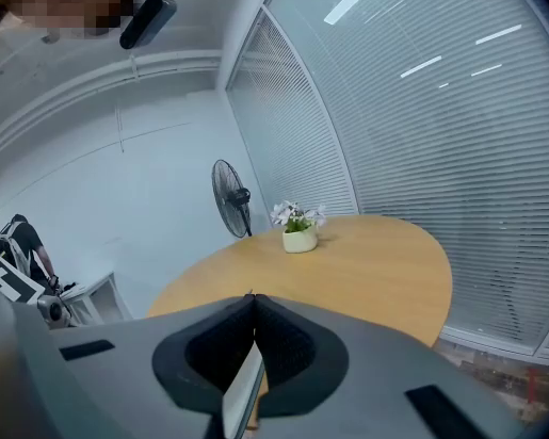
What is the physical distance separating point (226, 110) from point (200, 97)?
0.42 m

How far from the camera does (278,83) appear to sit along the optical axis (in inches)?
37.72

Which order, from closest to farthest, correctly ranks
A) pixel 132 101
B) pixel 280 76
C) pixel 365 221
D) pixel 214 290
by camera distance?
pixel 214 290, pixel 365 221, pixel 280 76, pixel 132 101

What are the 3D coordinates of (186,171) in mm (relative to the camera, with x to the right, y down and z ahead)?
(-967, -539, 1569)

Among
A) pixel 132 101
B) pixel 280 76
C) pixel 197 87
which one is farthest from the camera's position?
pixel 197 87

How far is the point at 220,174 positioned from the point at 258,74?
0.97 metres

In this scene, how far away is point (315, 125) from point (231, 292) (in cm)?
98.2

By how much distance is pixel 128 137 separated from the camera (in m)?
1.26

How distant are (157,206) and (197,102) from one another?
139.1 centimetres

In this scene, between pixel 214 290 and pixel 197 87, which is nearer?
pixel 214 290

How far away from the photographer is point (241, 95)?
1371 mm

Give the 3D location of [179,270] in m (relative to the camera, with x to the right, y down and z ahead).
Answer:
(-1.028, 0.567, 1.544)

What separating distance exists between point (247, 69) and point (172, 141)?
3.646 ft

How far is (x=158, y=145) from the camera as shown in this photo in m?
1.43

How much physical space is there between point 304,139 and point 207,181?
1166 millimetres

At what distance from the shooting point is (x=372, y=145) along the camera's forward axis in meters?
0.68

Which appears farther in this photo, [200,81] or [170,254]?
[200,81]

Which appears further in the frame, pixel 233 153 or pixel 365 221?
pixel 233 153

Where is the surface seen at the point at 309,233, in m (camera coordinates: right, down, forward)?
(0.123, 0.050, 0.562)

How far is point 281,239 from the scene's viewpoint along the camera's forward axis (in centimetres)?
79.6

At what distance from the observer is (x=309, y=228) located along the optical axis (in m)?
0.56

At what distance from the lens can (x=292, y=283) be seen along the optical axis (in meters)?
0.40

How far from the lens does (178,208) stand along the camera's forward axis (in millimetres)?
1539
